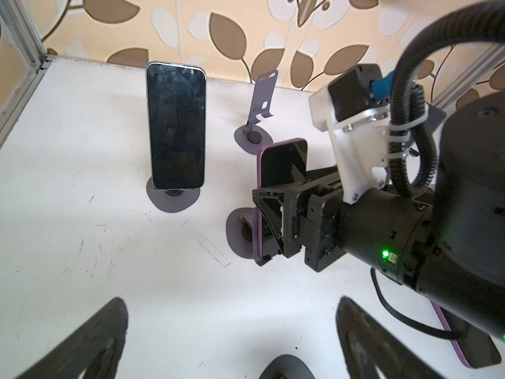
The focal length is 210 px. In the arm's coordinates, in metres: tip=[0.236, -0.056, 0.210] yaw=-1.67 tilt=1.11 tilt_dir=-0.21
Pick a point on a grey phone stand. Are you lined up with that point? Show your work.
Grey phone stand: at (251, 137)
Where the gripper would land, going straight down: (194, 339)
Gap right in the picture ~ 0.088 m
Gap up in the picture ~ 0.336 m
Picture right, in the arm's axes = (cos(yaw), sin(yaw)) = (cos(-1.67), sin(-1.67)) = (-0.099, -0.995)
Picture up, in the arm's axes = (-sin(yaw), cos(yaw)) = (0.995, -0.099)
Move = gap right * picture right + gap up * picture up = 0.088 * (-0.099, -0.995) + 0.336 * (0.995, -0.099) = (0.326, -0.121) m
Target = tip + move = (0.236, -0.056) + (0.326, -0.121) = (0.562, -0.177) m
Distance to move = sqrt(0.326**2 + (-0.121)**2) = 0.348 m
Lined up (within 0.02 m)? 0.348 >= 0.02, so no
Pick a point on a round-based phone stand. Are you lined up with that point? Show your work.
Round-based phone stand: at (173, 200)
Where the gripper would land, going straight down: (194, 339)
Gap right in the picture ~ -0.051 m
Gap up in the picture ~ 0.175 m
Picture right, in the arm's axes = (cos(yaw), sin(yaw)) = (cos(-1.67), sin(-1.67)) = (-0.099, -0.995)
Picture up, in the arm's axes = (-sin(yaw), cos(yaw)) = (0.995, -0.099)
Move = gap right * picture right + gap up * picture up = -0.051 * (-0.099, -0.995) + 0.175 * (0.995, -0.099) = (0.179, 0.033) m
Target = tip + move = (0.236, -0.056) + (0.179, 0.033) = (0.415, -0.023) m
Distance to move = sqrt(0.179**2 + 0.033**2) = 0.182 m
Lined up (within 0.02 m)? 0.182 >= 0.02, so no
